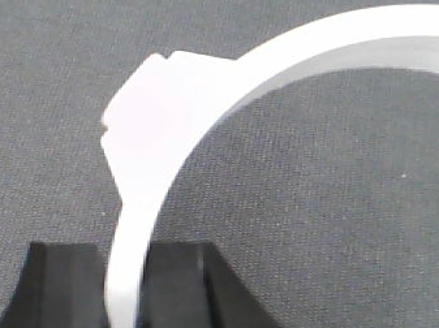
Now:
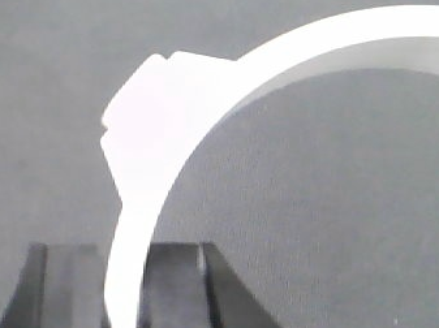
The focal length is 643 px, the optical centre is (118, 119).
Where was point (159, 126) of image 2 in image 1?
moved
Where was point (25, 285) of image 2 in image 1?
on the gripper
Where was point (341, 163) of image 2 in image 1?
out of view
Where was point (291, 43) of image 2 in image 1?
moved
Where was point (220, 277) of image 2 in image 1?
on the gripper
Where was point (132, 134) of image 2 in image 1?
moved
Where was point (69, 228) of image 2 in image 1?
[42, 22]
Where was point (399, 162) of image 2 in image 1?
out of view
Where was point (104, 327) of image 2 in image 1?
moved
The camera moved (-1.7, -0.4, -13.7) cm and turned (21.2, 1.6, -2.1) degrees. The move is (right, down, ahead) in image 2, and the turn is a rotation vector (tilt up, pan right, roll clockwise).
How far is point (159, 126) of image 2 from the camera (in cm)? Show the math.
Match in image 1: it moved, so can't triangulate
Depth by eye ≈ 14.0 cm
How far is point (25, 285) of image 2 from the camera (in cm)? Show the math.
Match in image 1: it moves with the camera, so can't triangulate
Depth by eye ≈ 10.1 cm
